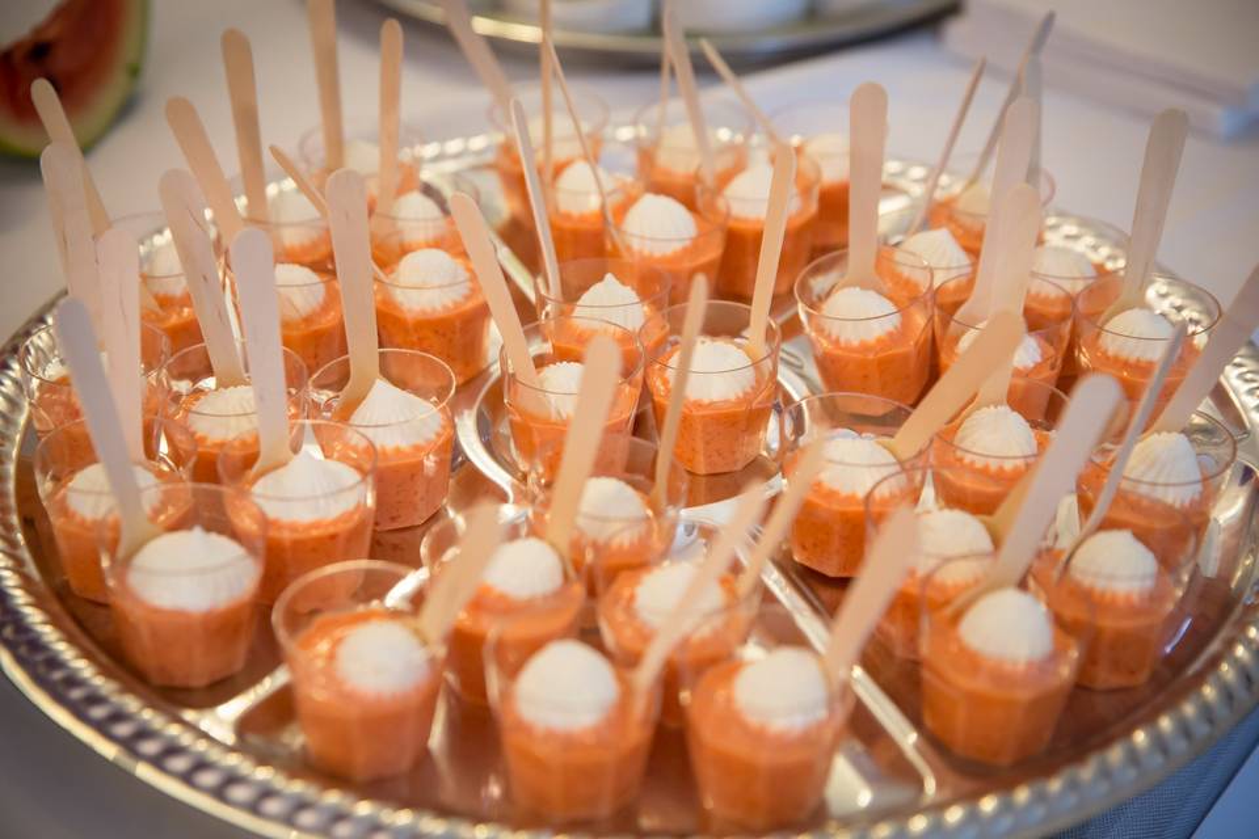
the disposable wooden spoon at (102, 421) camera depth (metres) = 0.611
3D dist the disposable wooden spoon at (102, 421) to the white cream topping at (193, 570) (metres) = 0.050
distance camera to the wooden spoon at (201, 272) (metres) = 0.693
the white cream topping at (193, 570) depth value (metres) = 0.620
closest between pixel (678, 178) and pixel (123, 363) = pixel (123, 363)
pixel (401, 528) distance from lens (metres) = 0.708
